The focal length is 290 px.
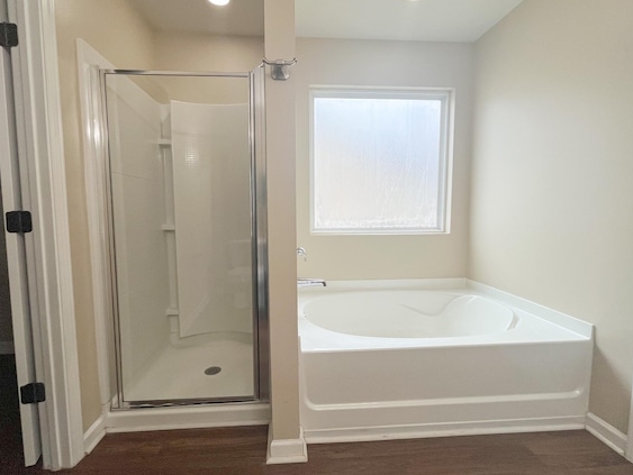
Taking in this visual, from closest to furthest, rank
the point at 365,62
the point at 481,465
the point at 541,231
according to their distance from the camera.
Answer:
the point at 481,465, the point at 541,231, the point at 365,62

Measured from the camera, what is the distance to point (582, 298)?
1.56 meters

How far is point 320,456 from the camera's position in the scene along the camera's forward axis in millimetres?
1319

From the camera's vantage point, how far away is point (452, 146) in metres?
2.38

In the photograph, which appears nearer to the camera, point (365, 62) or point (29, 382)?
point (29, 382)

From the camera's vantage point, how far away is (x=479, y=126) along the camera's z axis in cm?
228

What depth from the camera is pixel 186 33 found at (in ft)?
6.66

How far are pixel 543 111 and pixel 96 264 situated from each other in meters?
2.62

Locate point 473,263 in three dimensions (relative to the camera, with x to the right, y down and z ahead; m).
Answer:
(1.27, 0.21, 2.40)

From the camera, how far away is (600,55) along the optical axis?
1436mm

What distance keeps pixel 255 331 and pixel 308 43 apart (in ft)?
6.84

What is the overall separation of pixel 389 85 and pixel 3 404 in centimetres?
328

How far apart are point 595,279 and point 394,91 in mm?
1773

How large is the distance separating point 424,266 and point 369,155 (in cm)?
103

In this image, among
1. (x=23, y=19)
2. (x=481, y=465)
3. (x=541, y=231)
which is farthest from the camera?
(x=541, y=231)

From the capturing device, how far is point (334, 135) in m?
2.34

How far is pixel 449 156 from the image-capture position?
2413 millimetres

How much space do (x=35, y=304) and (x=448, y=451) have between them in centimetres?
189

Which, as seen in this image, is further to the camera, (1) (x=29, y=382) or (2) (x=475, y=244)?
(2) (x=475, y=244)

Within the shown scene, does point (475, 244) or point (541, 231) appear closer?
point (541, 231)

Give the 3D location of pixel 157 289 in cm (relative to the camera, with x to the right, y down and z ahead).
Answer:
(-112, 36, 198)

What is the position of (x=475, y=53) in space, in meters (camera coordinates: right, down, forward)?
(1.24, -1.46, 2.29)

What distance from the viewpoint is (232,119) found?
183 cm
